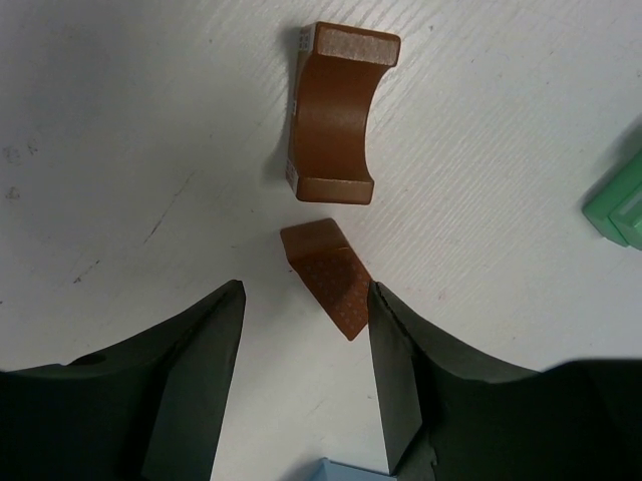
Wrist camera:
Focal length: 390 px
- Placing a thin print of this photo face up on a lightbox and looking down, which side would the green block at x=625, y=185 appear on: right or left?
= right
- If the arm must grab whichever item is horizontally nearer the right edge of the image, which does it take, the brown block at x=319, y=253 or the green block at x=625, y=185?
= the green block
